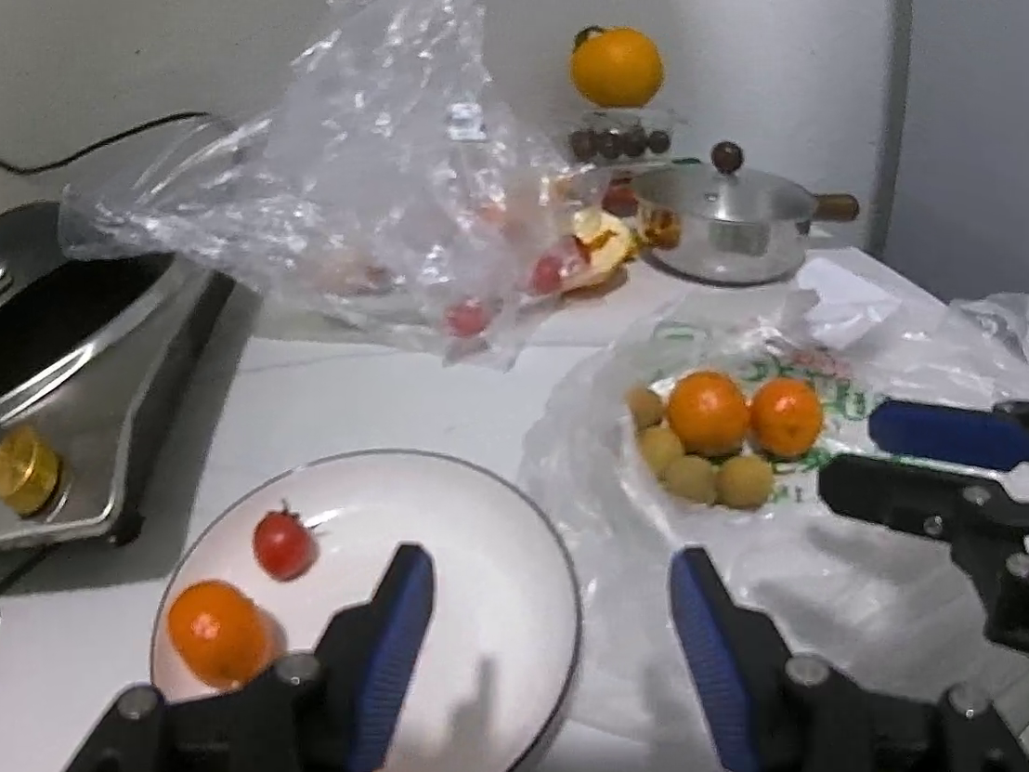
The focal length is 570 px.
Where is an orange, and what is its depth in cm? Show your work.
Pixel: (708, 407)
Opposite edges: (666, 413), (748, 413)
Size in the image = 748 - 666 = 82 px
True size ≈ 4.2 cm
Depth = focal length × true size / size in the image = 570 × 4.2 / 82 = 29.2 cm
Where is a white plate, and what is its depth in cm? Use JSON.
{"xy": [491, 679], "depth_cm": 19.9}
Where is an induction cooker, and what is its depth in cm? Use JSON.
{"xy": [94, 399], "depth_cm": 23.7}
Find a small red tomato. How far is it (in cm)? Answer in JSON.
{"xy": [284, 549], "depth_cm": 22.7}
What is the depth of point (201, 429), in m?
0.34
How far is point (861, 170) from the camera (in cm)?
78.9
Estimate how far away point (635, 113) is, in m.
0.54
